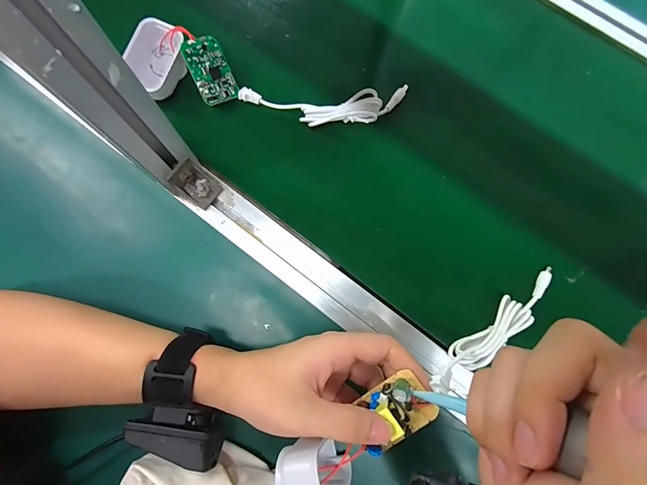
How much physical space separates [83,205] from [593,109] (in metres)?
0.597

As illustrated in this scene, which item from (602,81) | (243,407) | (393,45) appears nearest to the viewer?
(243,407)

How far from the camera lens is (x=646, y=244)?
1.165 feet

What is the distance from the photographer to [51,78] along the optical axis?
16.7cm

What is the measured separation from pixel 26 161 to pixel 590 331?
0.456 m

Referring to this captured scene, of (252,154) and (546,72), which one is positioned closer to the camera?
(252,154)

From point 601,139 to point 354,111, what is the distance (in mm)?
331

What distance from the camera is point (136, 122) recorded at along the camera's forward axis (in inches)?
9.10

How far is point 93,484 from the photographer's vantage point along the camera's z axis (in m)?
0.270

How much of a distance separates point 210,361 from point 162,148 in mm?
170

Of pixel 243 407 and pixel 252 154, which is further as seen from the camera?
pixel 252 154

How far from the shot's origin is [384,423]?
213 millimetres

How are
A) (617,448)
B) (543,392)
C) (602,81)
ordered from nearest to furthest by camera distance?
(617,448) → (543,392) → (602,81)

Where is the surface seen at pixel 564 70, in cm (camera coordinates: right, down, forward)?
(31.0, -22.1, 42.4)

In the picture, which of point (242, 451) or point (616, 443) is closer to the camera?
point (616, 443)

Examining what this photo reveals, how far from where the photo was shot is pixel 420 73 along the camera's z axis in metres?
0.387

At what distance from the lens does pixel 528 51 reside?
1.440ft

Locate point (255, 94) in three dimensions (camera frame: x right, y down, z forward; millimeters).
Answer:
(-70, -153, 342)

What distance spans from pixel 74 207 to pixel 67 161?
0.048 meters

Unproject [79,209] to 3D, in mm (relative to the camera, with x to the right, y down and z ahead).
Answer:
(-237, -32, 321)

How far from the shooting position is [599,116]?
41.2 centimetres

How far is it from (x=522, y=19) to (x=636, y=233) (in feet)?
0.977

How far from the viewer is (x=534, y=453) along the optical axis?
11.4cm
